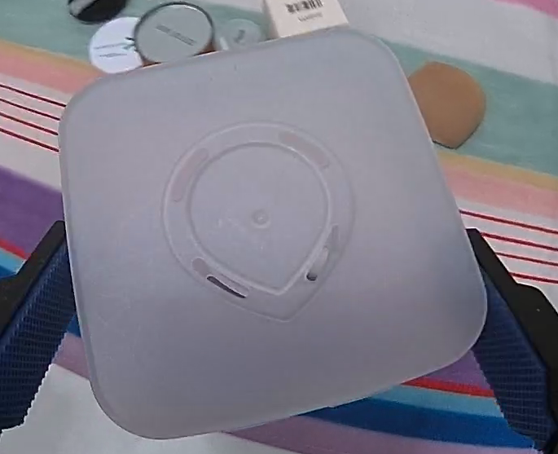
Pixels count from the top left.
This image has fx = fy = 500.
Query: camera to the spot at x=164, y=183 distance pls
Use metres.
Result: 0.102
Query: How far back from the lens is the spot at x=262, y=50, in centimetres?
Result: 10.9
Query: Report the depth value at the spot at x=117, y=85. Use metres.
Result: 0.106
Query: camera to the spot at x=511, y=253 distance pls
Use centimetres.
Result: 32.0
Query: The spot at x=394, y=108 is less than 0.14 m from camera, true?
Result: Yep.
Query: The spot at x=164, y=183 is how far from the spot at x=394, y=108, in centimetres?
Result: 5.2
